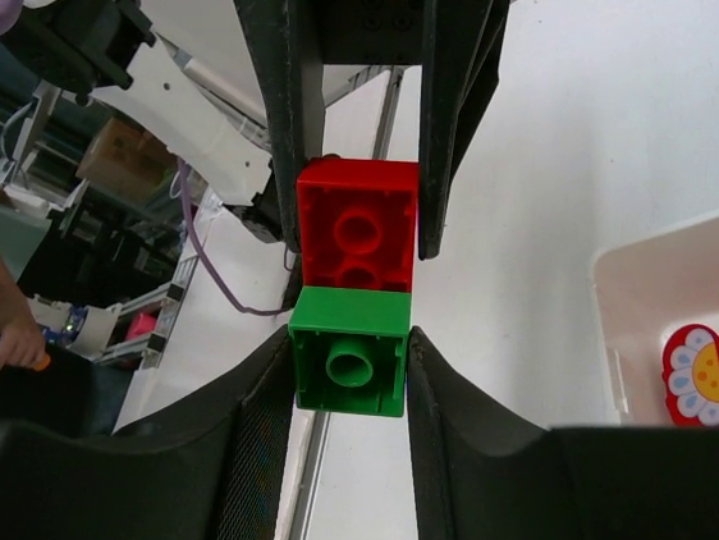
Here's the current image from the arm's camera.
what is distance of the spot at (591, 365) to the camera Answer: It's roughly 353 mm from the lens.
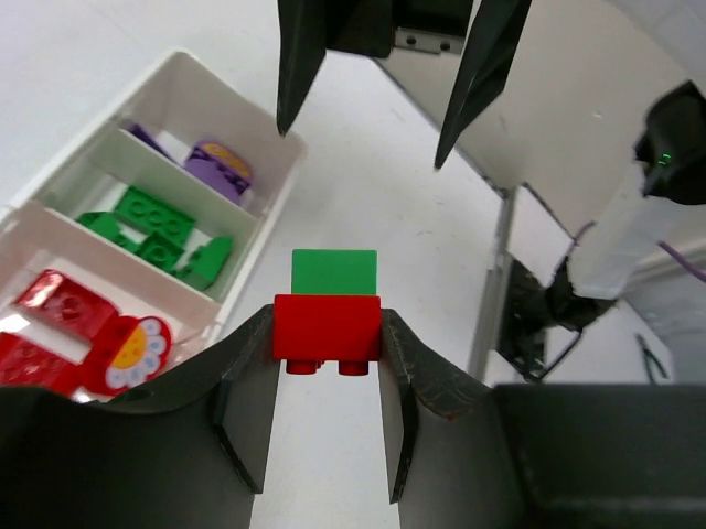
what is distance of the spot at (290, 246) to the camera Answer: It's roughly 473 mm from the lens.
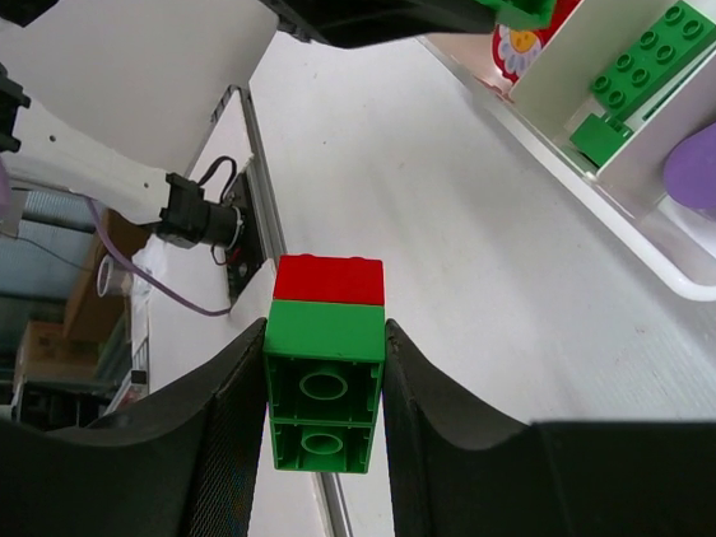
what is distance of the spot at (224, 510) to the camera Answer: It's roughly 89 mm from the lens.
